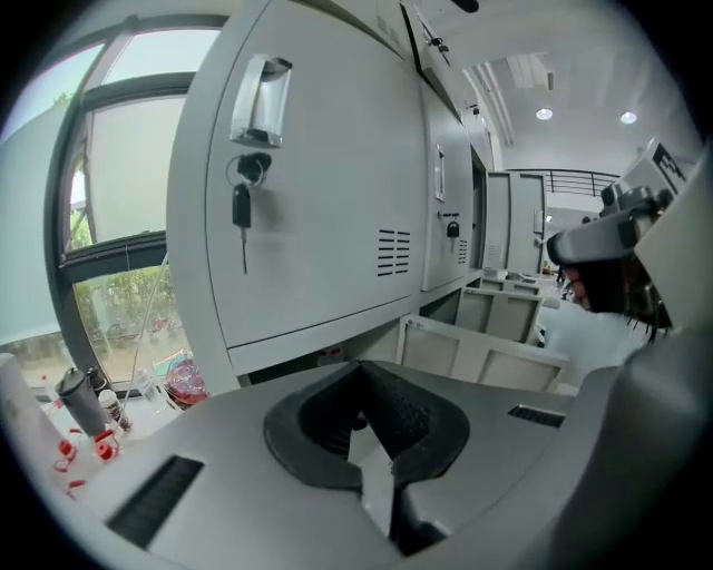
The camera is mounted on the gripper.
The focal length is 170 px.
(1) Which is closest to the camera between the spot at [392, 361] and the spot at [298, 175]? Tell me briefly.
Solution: That would be the spot at [298, 175].
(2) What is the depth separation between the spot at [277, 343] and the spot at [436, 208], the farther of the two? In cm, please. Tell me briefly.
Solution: 12.6 cm behind.
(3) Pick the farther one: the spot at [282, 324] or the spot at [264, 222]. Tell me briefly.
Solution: The spot at [282, 324] lies farther out.
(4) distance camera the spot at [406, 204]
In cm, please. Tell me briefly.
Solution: Around 22.4 cm.
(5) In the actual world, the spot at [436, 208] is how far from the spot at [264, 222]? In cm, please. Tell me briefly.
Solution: That's roughly 27.8 cm.
